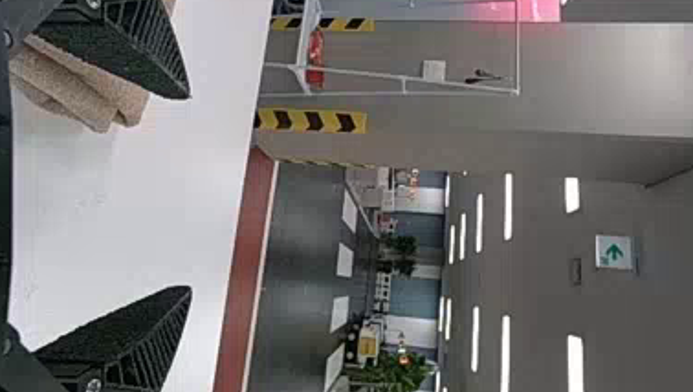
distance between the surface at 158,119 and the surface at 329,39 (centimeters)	219.3
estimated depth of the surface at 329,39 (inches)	95.3
